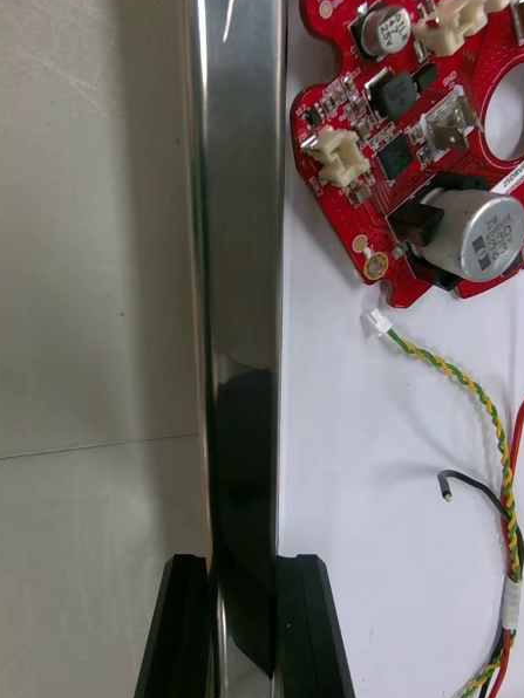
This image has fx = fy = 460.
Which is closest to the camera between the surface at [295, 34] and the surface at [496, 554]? surface at [295, 34]
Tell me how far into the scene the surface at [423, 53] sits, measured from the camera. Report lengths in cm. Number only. 8.7
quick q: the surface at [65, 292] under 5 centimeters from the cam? no
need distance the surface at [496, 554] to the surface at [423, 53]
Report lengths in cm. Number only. 15.9
